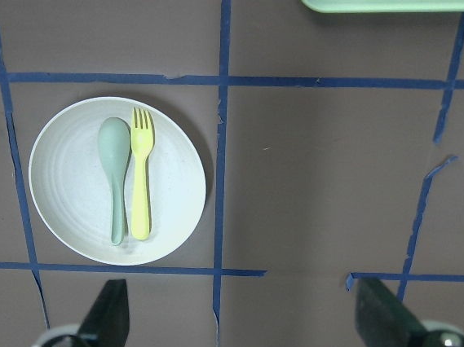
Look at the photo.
Input: Report the spoon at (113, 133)'s offset above or below the gripper's aim line in the gripper's own frame. Use inches.
Output: up by 2.0
Input: the depth at the plate at (70, 191)? Use inches. Leave out the unit.
Output: 17.6
Input: Along the approach direction, how far is the fork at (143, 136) past the fingertips? Use inches. Leave out the unit.
Output: 10.5
Input: Please tell me if, in the camera image, the end effector must shift up or down to be aimed at the fork.
Output: up
